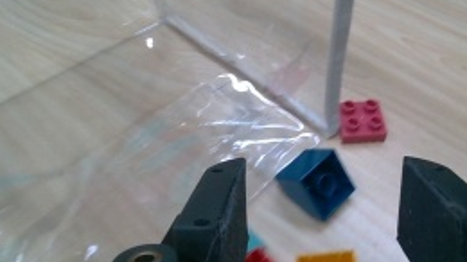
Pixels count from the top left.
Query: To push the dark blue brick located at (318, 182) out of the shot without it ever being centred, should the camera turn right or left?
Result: left
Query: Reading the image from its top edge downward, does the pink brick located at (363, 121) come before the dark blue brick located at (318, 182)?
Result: yes
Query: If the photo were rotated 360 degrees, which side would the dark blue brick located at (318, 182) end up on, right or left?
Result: right
